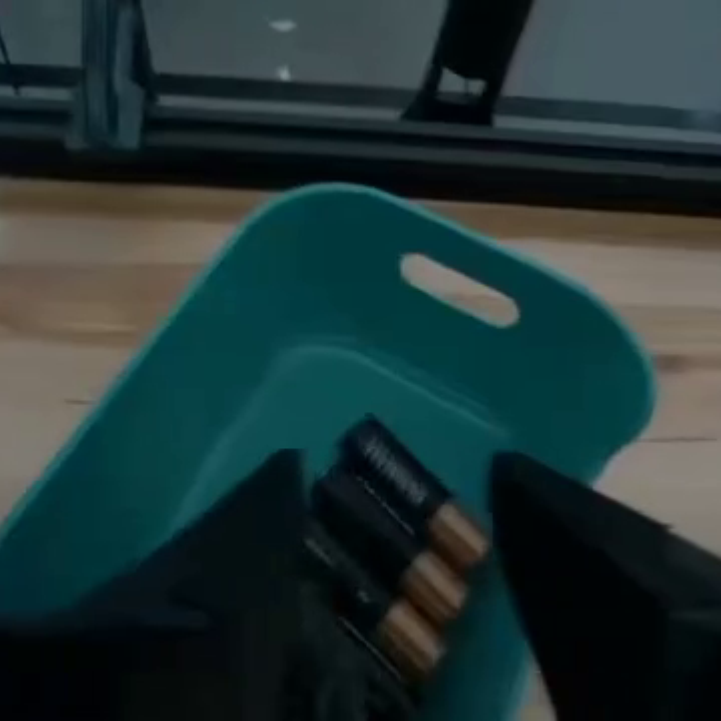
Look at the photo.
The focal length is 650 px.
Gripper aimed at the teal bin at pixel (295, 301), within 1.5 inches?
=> Yes.
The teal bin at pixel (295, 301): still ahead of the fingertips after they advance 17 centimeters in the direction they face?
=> No.
